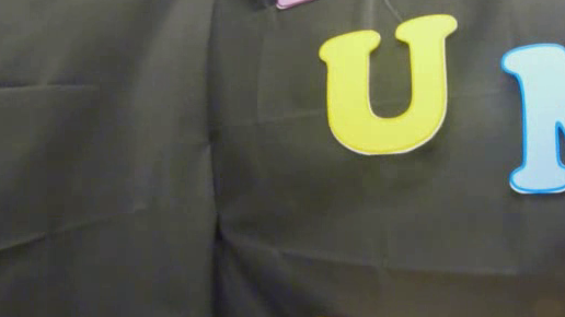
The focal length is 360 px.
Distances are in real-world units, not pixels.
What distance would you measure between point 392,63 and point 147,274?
38.57 inches

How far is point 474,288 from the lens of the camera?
0.611 m

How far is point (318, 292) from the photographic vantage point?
927 millimetres

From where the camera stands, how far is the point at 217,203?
4.054 ft

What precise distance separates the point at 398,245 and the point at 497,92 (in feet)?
1.472

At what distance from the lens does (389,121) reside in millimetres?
762

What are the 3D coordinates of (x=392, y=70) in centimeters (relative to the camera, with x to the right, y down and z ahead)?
(24.7, -24.0, 76.8)

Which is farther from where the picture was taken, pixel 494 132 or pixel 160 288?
pixel 160 288

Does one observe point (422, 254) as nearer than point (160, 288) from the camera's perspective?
Yes

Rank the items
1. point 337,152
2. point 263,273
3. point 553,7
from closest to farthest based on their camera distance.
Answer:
point 553,7 → point 337,152 → point 263,273

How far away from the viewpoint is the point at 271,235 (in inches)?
40.98

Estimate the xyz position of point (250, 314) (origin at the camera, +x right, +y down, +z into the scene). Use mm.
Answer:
(-167, 620, 1159)

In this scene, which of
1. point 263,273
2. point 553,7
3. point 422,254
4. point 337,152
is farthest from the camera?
point 263,273

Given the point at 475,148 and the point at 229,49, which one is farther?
the point at 229,49

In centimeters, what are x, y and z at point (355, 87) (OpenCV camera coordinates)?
(17.4, -20.0, 83.9)

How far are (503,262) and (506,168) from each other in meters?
0.228

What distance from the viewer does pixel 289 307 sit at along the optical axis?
1.020 m

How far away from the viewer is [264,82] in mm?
1079

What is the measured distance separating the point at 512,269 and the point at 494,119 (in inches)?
14.20

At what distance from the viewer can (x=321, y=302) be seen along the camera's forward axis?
922 millimetres

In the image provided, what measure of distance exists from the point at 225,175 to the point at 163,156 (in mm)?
232

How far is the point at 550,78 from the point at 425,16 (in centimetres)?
34.5

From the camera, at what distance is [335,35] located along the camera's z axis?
902 millimetres
